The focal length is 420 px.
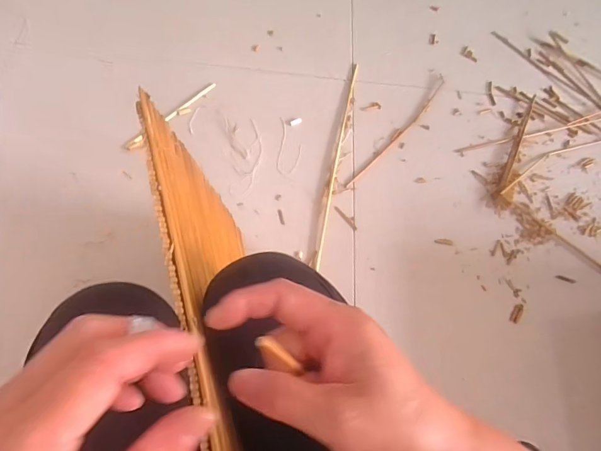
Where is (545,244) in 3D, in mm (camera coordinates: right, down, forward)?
(500, 38, 849)

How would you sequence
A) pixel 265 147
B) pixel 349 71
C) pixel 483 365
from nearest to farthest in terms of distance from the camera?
pixel 483 365, pixel 265 147, pixel 349 71

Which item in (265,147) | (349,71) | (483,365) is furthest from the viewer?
(349,71)

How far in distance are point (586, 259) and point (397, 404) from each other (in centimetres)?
83.4

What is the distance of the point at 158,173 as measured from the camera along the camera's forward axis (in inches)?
15.74

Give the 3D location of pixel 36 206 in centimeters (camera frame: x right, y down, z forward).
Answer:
(-50.7, -3.6, 80.1)

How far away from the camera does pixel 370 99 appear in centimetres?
97.5

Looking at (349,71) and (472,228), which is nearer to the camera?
(472,228)

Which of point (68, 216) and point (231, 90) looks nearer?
point (68, 216)

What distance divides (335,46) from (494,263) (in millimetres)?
638

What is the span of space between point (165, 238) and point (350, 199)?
54.6 centimetres

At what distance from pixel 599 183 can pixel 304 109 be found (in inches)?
26.32

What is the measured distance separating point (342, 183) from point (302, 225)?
0.427ft

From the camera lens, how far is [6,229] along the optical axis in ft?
2.581

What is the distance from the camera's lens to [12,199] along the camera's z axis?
2.606 feet

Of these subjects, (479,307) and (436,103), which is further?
(436,103)

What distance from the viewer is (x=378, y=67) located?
101.9 centimetres

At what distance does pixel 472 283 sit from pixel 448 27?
0.681 metres

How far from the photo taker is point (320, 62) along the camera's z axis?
1017mm

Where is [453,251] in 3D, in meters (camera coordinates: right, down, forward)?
(0.306, 0.051, 0.833)

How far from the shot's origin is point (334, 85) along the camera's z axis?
3.263 feet

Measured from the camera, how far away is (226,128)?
35.75 inches

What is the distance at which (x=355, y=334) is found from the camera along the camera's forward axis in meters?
0.205
